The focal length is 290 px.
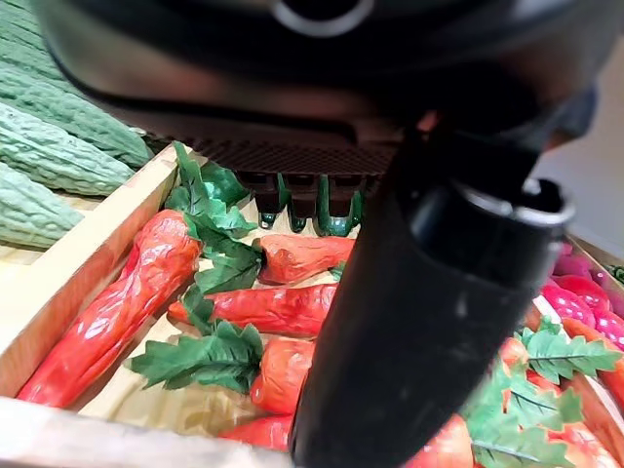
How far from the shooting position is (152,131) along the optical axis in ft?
0.20

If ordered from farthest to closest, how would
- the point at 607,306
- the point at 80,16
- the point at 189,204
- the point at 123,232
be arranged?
the point at 607,306, the point at 189,204, the point at 123,232, the point at 80,16

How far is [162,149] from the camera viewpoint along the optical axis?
0.24 meters

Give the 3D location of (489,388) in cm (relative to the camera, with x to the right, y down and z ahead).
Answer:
(9.6, 8.5, 17.6)

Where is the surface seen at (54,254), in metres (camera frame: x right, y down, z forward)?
(-0.120, 0.004, 0.130)

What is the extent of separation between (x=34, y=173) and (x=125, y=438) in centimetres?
18.8

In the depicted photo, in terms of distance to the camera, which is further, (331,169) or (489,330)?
(331,169)

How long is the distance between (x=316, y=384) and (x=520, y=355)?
9.02 inches

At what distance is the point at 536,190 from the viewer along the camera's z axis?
48mm

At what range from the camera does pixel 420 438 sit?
0.197 feet

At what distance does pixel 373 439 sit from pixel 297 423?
25 mm

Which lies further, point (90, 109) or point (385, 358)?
point (90, 109)

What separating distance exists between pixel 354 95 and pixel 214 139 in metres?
0.04

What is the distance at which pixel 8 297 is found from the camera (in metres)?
0.11

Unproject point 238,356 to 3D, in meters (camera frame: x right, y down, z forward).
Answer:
(-0.045, 0.056, 0.150)

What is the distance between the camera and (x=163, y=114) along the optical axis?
0.176 ft

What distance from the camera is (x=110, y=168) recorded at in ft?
0.69

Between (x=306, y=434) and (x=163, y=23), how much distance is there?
3.27 inches

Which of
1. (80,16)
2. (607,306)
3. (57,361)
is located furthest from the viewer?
(607,306)

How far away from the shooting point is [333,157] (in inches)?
2.80

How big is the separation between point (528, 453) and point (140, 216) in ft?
0.84

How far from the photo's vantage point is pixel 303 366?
15.4 centimetres

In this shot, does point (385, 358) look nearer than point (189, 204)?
Yes
